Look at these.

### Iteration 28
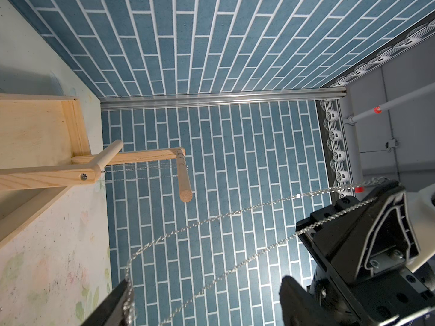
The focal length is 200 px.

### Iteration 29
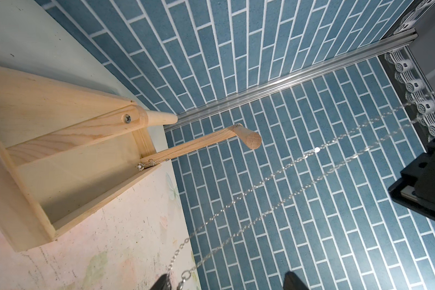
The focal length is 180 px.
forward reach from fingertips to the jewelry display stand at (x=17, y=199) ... 64 millimeters
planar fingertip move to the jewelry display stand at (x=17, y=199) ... Left: 177 millimeters / up: 1 millimeter
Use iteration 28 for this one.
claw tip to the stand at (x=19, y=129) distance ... 365 millimeters
